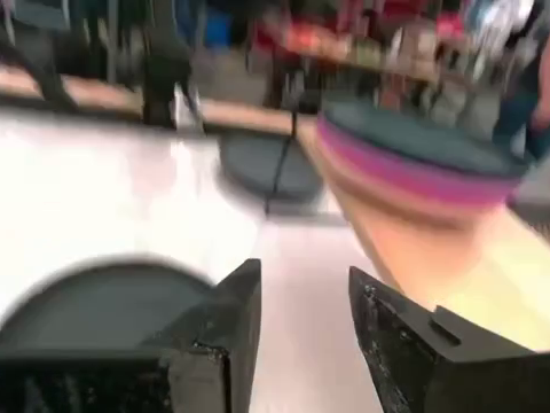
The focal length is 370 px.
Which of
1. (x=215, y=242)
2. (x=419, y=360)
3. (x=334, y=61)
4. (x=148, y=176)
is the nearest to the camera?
(x=419, y=360)

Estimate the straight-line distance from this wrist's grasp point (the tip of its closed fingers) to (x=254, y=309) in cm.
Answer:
2.6

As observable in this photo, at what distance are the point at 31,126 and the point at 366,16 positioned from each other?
11.348 ft

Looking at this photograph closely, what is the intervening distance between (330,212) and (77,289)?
0.368 m

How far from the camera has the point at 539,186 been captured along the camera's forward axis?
323.4 centimetres

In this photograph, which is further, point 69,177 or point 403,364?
point 69,177

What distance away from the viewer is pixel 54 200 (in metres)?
0.435

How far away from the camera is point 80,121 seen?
0.608m

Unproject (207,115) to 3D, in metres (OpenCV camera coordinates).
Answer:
(-0.133, -0.179, 0.729)

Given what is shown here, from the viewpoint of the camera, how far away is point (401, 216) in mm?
314

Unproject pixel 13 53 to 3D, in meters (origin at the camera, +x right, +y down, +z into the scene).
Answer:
(-0.392, -0.229, 0.540)

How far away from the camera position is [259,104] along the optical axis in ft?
10.039

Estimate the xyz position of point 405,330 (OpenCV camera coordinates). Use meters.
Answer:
(0.024, 0.023, 0.070)

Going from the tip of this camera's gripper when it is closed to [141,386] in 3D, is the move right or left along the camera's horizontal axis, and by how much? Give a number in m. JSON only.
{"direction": "left", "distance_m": 0.020}

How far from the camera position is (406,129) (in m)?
0.340

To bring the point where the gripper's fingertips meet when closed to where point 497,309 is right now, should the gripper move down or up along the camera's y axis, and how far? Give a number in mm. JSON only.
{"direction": "down", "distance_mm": 49}

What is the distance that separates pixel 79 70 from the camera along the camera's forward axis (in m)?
2.445

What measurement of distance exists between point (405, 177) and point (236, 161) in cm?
34.9

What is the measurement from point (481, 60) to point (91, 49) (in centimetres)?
297.9

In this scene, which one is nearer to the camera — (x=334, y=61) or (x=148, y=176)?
(x=148, y=176)

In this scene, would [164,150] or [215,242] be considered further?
[164,150]

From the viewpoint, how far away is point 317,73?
2766 millimetres

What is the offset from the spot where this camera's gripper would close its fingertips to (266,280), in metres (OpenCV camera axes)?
(-0.017, 0.065, 0.311)

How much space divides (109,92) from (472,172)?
0.657 m

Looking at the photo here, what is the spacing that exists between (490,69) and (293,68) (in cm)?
165.4

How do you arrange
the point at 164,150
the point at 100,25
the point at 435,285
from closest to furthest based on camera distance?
1. the point at 435,285
2. the point at 164,150
3. the point at 100,25

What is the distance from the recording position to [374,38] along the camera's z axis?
3.183 metres
